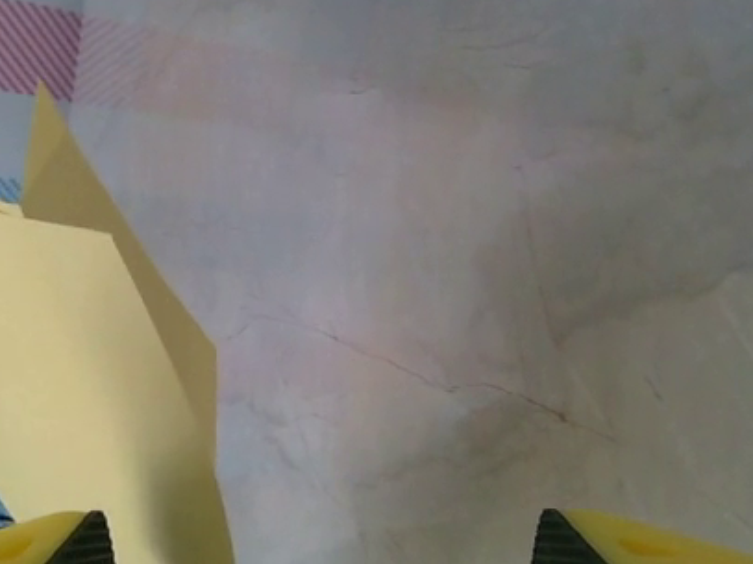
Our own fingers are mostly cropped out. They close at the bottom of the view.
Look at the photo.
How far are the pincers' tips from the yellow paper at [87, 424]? 3.8 cm
